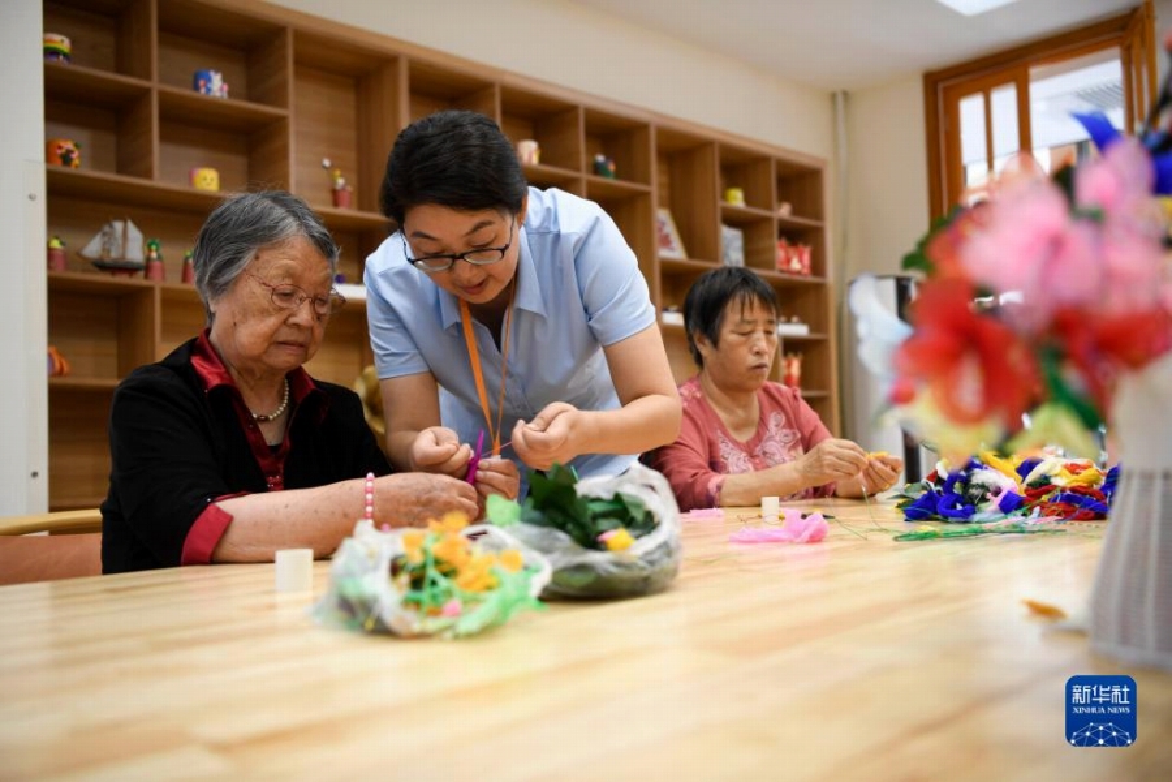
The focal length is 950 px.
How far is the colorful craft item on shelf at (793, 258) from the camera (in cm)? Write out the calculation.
Opposite edges: (785, 238), (785, 272)
Physical size: about 23.1 cm
Size in pixels = 272 - 238 = 34 px
Distance from the camera = focal length * physical size / size in pixels = 950 * 23.1 / 34 = 645.4 cm
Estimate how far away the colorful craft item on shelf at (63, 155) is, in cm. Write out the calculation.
Opposite edges: (45, 154), (81, 154)
Physical size: about 13.0 cm
Size in pixels = 81 - 45 = 36 px
Distance from the camera = focal length * physical size / size in pixels = 950 * 13.0 / 36 = 343.1 cm
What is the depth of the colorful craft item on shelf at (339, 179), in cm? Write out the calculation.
Opposite edges: (327, 157), (341, 209)
Physical size: about 24.1 cm
Size in pixels = sqrt((341 - 327)^2 + (209 - 157)^2) = 54 px
Distance from the camera = focal length * physical size / size in pixels = 950 * 24.1 / 54 = 424.0 cm
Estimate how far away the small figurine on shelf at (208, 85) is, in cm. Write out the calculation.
Opposite edges: (192, 83), (227, 83)
Physical size: about 14.0 cm
Size in pixels = 227 - 192 = 35 px
Distance from the camera = focal length * physical size / size in pixels = 950 * 14.0 / 35 = 380.0 cm
